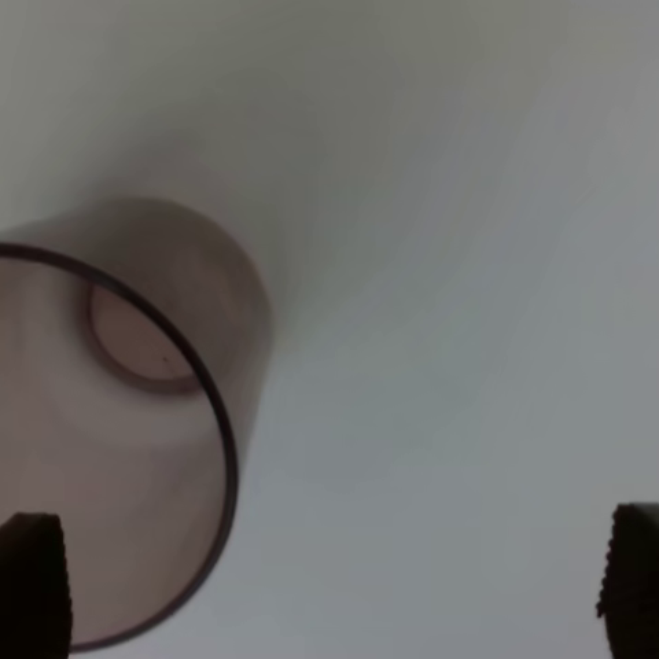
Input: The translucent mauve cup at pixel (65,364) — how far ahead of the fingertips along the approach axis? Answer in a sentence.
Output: Along where the gripper points, the separation between its tips and the translucent mauve cup at pixel (65,364) is 10.4cm.
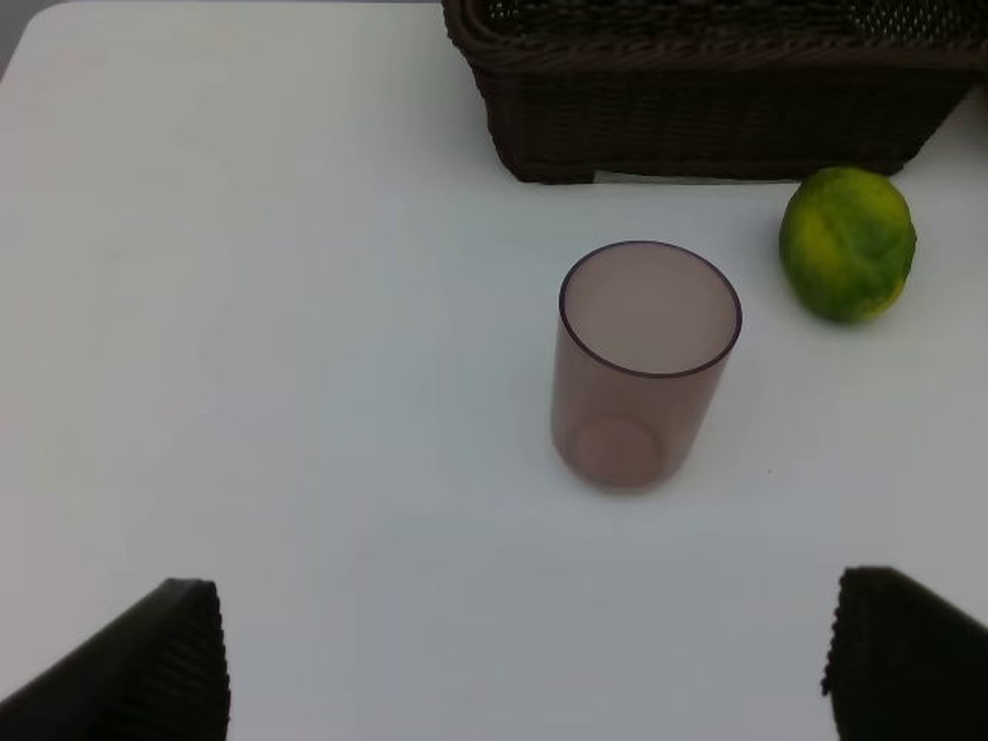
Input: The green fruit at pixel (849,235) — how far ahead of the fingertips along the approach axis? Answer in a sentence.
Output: Along where the gripper points, the separation between its tips and the green fruit at pixel (849,235) is 31.8cm.
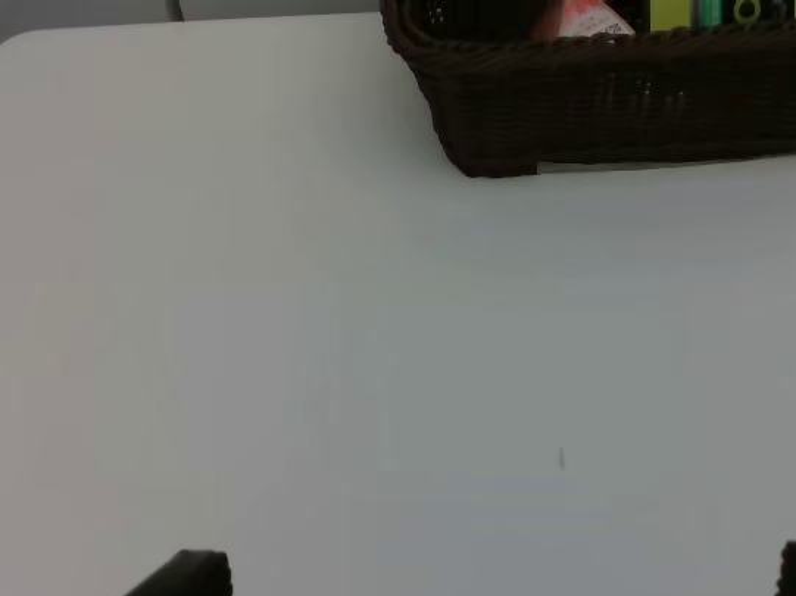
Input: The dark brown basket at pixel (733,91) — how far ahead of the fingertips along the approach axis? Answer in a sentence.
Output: Along where the gripper points, the separation between its tips and the dark brown basket at pixel (733,91) is 39.2cm.
